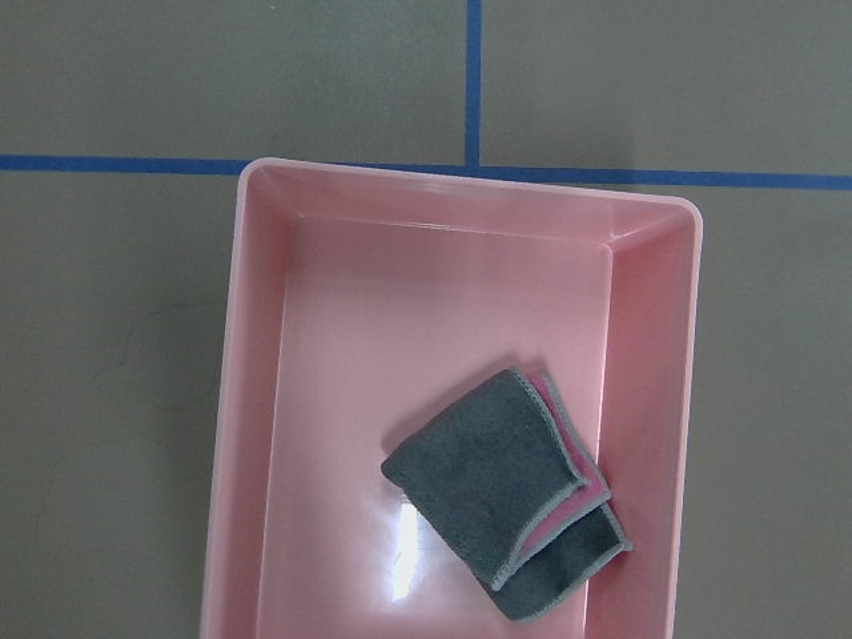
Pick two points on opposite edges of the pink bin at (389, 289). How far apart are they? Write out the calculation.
True span: about 24.7 cm
Opposite edges: (220, 397), (685, 434)
Span in the image = sqrt((685 - 220)^2 + (434 - 397)^2) = 466 px
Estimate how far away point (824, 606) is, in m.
0.437
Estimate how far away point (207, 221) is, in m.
0.414
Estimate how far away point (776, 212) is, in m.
0.438
